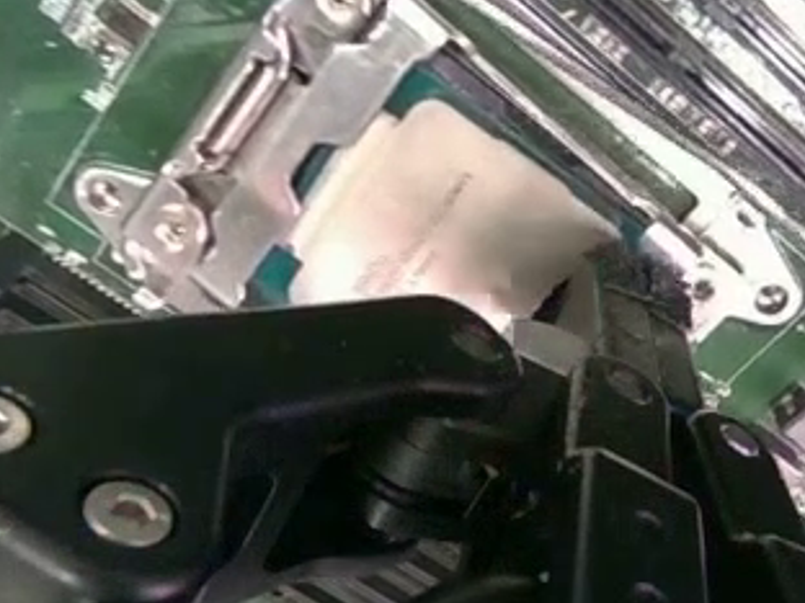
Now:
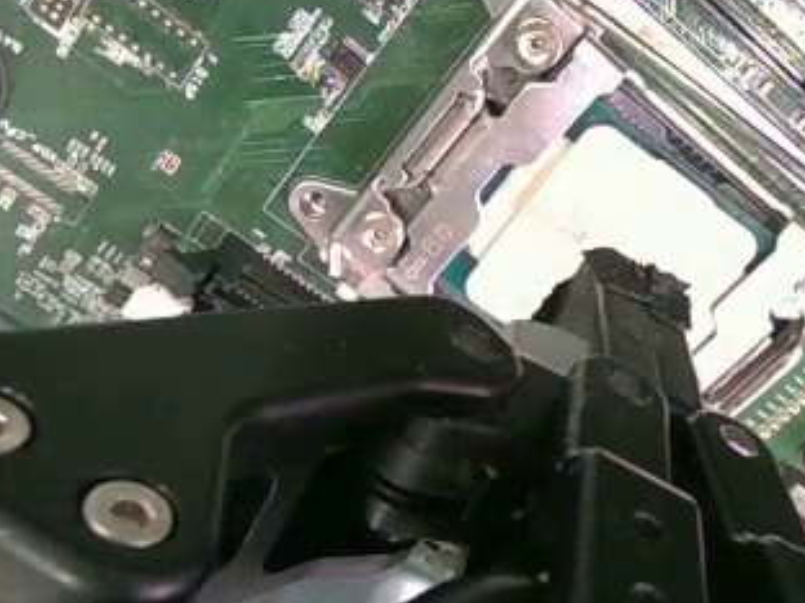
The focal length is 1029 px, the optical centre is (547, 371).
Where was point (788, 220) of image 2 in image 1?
[655, 209]
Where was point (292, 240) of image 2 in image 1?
[84, 238]
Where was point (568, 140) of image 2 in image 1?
[392, 116]
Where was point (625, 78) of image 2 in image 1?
[450, 40]
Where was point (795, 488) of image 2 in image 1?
hidden
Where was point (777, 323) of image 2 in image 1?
hidden
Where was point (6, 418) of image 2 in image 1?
on the gripper
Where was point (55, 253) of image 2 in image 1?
out of view
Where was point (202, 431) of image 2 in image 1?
on the gripper
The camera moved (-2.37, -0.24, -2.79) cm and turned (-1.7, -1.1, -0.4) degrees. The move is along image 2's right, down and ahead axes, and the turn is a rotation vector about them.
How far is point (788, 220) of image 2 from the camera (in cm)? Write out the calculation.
In image 1: (655, 209)
Lens distortion: small
Corrected for the turn = (655, 209) rotated by (1.7, 1.1, 0.4) degrees = (677, 178)
Shift in x = 677 − 788 = -111 px
Pixels from centre = 677 − 547 = 130 px
Depth = (focal length × move right − pixels from centre × move ahead) ÷ shift = (1029 × (-2.37) − 130 × (-2.79)) ÷ (-111) = (-2438.73 − (-362.7)) ÷ (-111) = -2076.03 ÷ (-111) = 18.7 cm
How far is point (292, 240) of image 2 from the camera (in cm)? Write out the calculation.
In image 1: (84, 238)
Lens distortion: small
Corrected for the turn = (84, 238) rotated by (1.7, 1.1, 0.4) degrees = (107, 205)
Shift in x = 107 − 292 = -185 px
Pixels from centre = 107 − 547 = -440 px
Depth = (focal length × move right − pixels from centre × move ahead) ÷ shift = (1029 × (-2.37) − (-440) × (-2.79)) ÷ (-185) = (-2438.73 − 1227.6) ÷ (-185) = -3666.33 ÷ (-185) = 19.8 cm
